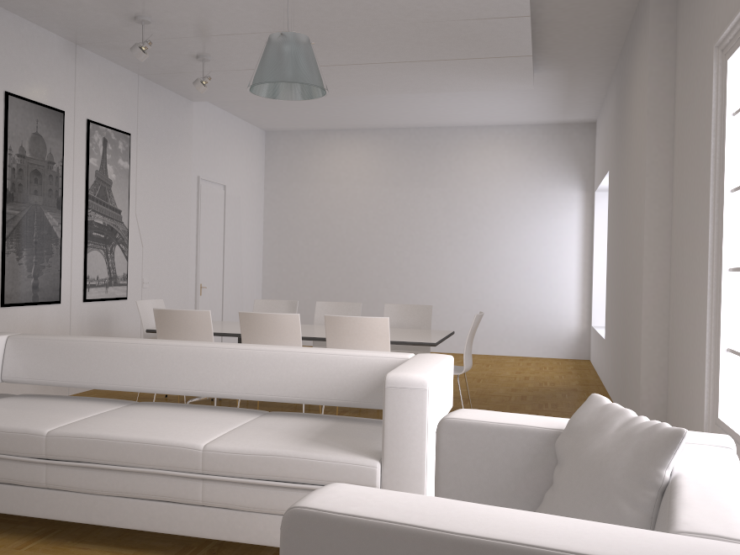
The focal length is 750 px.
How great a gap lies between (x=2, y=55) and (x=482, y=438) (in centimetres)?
559

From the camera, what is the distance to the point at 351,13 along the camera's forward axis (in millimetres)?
6001

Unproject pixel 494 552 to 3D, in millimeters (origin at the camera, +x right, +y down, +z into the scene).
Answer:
(194, 431, 1178)

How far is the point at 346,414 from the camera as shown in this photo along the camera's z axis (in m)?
6.47

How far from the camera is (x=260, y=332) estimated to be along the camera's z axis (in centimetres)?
547

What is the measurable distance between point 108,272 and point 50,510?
182 inches

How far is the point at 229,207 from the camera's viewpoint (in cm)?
1092

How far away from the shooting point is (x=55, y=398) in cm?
399

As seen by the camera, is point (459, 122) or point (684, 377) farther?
point (459, 122)

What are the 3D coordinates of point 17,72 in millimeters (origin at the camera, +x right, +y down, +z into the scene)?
(-2965, -1721, 6174)

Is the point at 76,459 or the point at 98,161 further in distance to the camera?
the point at 98,161

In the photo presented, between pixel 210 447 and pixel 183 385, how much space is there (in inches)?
30.2

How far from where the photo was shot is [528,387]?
8.29 metres

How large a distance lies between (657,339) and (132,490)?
3.89m

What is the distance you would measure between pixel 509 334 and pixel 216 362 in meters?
8.17

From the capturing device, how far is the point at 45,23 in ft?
20.9

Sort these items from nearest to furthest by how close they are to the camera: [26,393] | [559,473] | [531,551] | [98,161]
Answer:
[531,551] → [559,473] → [26,393] → [98,161]

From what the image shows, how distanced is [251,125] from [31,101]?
5487 mm

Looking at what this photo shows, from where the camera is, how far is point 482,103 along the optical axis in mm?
9963

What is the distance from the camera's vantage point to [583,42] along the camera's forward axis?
286 inches

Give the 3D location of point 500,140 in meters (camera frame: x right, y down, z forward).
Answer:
(1.98, -2.08, 11.39)

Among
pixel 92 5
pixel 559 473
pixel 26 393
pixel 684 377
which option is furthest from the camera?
pixel 26 393
